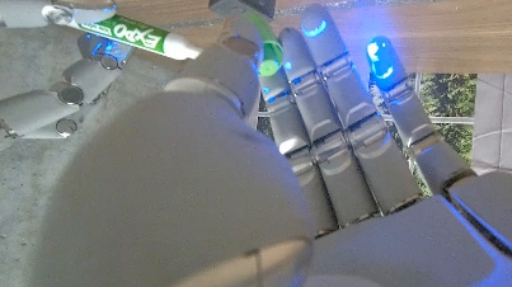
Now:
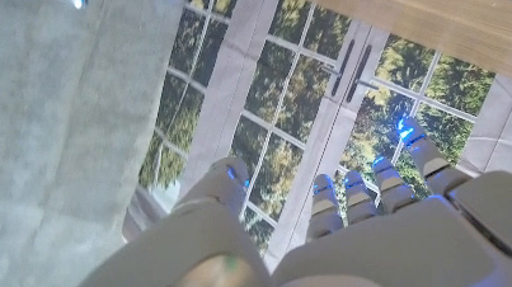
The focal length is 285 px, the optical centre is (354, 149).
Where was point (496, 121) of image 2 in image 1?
[492, 115]
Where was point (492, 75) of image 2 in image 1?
[474, 76]
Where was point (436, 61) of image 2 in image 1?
[419, 82]
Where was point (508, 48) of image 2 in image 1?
[481, 44]
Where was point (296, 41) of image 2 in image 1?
hidden
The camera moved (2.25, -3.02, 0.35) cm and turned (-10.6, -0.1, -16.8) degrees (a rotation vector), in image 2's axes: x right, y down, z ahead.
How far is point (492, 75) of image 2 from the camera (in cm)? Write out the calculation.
In image 1: (474, 76)
Lens distortion: small, but non-square pixels can throw off triangulation
Depth by eye ≈ 52.2 cm
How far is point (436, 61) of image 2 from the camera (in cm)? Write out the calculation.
In image 1: (419, 82)
Lens distortion: small, but non-square pixels can throw off triangulation
Depth by eye ≈ 56.3 cm
